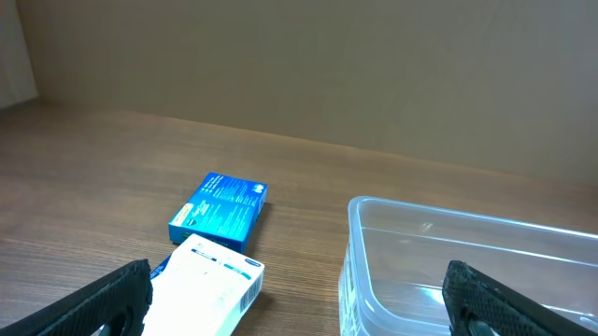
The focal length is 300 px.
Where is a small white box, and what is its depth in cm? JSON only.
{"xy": [206, 279], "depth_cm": 24.6}
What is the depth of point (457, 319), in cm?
8.7
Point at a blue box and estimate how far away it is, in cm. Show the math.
Location: (219, 214)
Endpoints: (185, 205), (255, 221)
Size in pixels = √((255 - 185)² + (221 - 205)²) = 72 px
True size ≈ 8.3 cm
Depth = focal length × true size / size in pixels = 300 × 8.3 / 72 = 34.6 cm
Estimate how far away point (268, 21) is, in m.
0.53
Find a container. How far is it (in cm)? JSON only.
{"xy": [407, 237], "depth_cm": 29.8}
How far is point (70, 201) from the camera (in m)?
0.37
